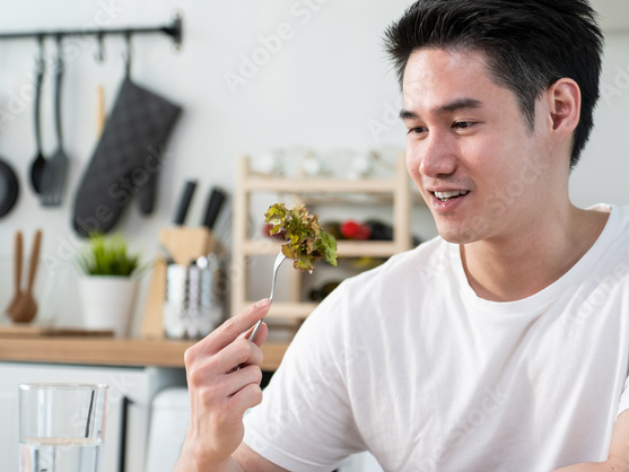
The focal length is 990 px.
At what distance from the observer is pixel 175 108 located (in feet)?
10.0

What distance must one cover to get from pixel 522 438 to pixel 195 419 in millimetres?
439

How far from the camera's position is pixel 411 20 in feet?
4.53

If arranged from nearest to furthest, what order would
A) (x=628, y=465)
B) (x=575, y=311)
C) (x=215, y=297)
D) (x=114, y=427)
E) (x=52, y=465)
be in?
(x=52, y=465), (x=628, y=465), (x=575, y=311), (x=114, y=427), (x=215, y=297)

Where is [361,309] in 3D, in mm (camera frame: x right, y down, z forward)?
(68, 106, 1420)

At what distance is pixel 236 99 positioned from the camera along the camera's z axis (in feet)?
10.00

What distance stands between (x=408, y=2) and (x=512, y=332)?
5.80 ft

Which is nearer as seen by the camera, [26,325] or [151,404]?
[151,404]

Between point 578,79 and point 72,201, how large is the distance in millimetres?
2095

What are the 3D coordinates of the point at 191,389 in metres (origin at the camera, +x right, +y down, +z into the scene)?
(-0.14, 0.17, 1.10)

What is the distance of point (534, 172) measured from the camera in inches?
54.4

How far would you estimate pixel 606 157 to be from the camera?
2.71 meters

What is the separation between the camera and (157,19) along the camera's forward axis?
3143mm

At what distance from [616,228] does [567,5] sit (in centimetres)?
32

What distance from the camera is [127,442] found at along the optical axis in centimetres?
233

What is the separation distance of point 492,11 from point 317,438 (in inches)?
24.8

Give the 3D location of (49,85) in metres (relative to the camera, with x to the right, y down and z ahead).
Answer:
(-0.85, -0.48, 3.23)

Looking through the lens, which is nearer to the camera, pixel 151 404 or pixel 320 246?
pixel 320 246

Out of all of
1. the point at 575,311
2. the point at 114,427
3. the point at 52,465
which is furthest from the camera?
the point at 114,427

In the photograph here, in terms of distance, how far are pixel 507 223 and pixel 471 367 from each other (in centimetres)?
20

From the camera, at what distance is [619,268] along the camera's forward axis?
1299 mm

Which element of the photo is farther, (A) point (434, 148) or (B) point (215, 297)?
(B) point (215, 297)

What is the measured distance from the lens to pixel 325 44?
9.72ft
